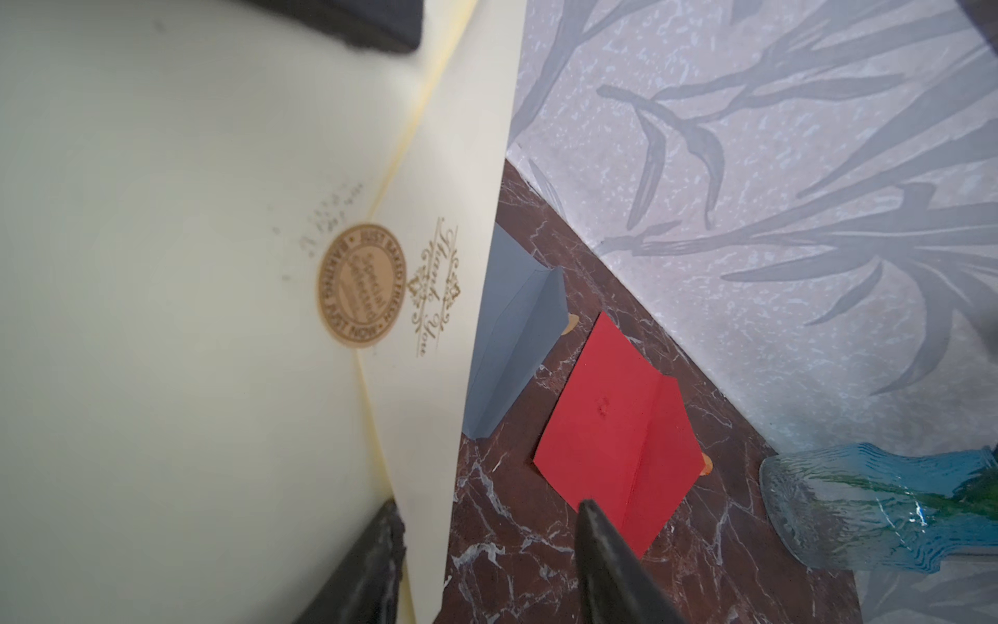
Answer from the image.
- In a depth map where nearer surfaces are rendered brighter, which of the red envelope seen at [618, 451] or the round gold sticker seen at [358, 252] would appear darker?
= the red envelope
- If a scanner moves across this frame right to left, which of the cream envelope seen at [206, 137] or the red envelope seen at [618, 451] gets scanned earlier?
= the red envelope
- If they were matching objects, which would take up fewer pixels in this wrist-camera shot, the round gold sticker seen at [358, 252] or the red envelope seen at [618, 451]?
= the red envelope
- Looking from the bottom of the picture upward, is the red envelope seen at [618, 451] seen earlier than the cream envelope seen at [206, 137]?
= yes
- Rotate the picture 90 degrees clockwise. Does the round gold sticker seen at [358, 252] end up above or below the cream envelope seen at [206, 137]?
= below
